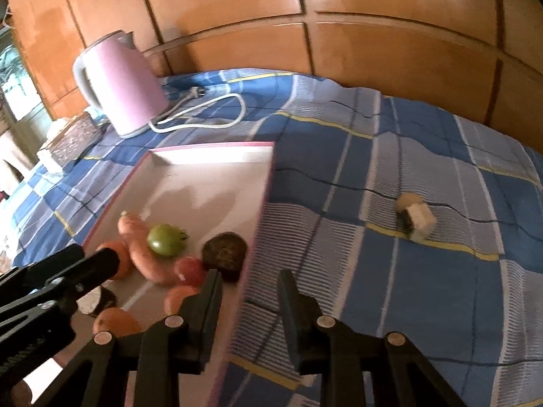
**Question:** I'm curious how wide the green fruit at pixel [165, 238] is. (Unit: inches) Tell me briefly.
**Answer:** Best guess: 1.5 inches.

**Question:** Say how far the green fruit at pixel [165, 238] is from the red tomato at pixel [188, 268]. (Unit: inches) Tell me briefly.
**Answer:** Estimated: 1.7 inches.

